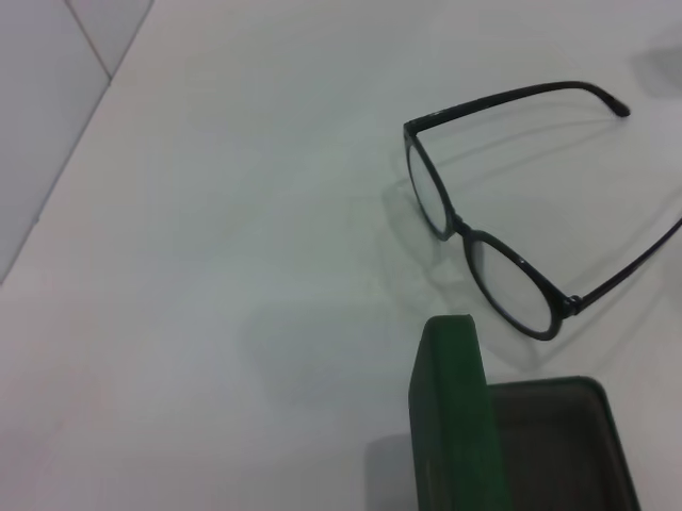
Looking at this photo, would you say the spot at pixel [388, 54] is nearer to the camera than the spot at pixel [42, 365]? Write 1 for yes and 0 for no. 0
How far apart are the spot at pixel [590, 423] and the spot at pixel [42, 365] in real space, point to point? Around 11.3 in
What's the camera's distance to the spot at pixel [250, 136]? Around 17.5 in
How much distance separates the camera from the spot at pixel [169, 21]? Around 21.2 in
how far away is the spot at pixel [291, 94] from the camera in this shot Around 18.2 in
